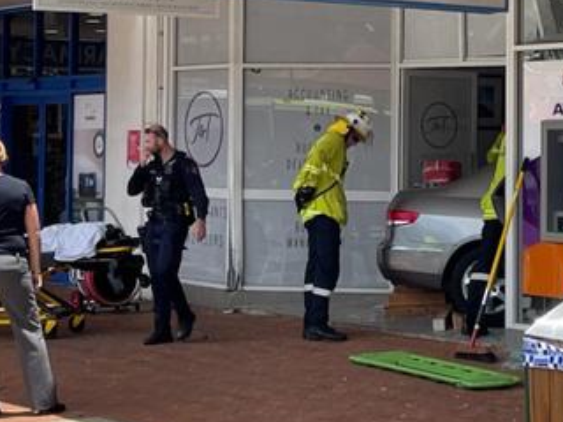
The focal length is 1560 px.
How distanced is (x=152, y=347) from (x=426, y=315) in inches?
108

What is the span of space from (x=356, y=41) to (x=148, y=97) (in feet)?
8.19

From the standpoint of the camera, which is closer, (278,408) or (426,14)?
(278,408)

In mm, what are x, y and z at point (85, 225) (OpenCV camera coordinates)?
(-1761, 134, 14047)

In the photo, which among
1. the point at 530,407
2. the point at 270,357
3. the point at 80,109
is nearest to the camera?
the point at 530,407

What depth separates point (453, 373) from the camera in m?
10.9

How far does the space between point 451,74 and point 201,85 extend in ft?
8.54

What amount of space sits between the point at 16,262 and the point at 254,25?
629 centimetres

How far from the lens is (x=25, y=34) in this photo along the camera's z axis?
1941 cm

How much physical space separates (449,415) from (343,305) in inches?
219

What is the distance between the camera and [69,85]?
59.6ft

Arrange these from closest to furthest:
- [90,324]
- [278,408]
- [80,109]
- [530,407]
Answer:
[530,407], [278,408], [90,324], [80,109]

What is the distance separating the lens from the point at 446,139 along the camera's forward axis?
15.2 metres

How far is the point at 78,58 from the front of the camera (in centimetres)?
1808

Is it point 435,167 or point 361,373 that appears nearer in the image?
point 361,373

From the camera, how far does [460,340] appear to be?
1277cm

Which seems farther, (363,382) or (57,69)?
(57,69)

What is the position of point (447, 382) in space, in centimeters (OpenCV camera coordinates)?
(113, 117, 1062)

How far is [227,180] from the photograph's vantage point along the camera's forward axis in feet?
50.8

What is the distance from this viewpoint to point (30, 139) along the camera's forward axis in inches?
765

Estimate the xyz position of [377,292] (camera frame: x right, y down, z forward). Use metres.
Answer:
(0.93, 0.80, 15.19)

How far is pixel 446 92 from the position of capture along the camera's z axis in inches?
595

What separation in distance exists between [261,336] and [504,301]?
82.0 inches
